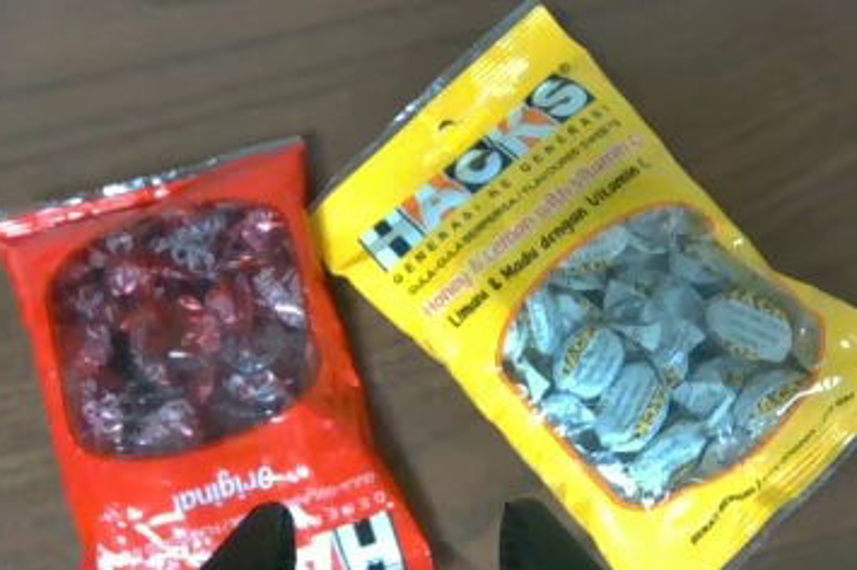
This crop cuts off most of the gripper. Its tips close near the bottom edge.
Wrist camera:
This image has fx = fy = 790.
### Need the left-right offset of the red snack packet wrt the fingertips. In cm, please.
Around 6.1 cm to the left.

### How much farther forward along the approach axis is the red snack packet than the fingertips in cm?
14.0 cm from the fingertips.

